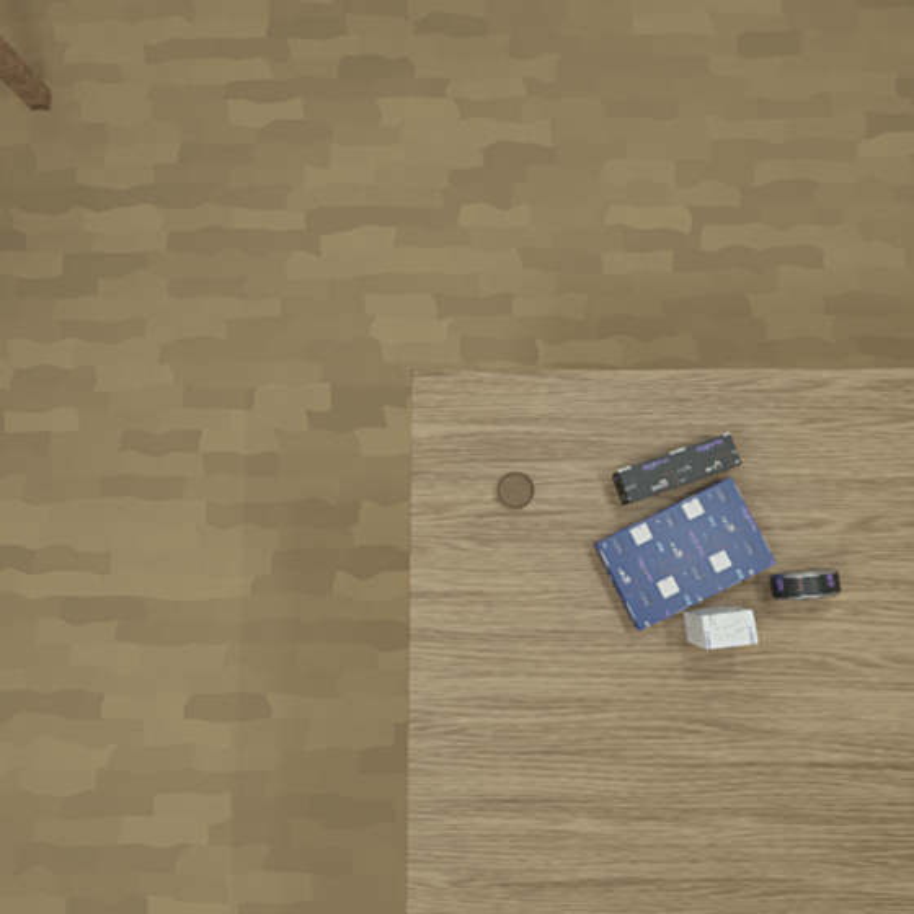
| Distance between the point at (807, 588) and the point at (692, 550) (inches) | 5.7 |
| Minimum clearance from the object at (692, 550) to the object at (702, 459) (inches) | 0.4 |
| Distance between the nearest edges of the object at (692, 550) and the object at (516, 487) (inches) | 4.0 |
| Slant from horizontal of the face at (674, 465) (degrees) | 0 |
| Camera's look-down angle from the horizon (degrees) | 83 |
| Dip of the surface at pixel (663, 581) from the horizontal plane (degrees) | 0 |
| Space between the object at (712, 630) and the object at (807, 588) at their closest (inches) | 1.9 |
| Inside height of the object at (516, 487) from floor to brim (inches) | 0.3 |
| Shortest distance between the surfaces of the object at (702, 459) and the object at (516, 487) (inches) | 4.3 |
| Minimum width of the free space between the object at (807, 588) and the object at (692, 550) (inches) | 0.4 |
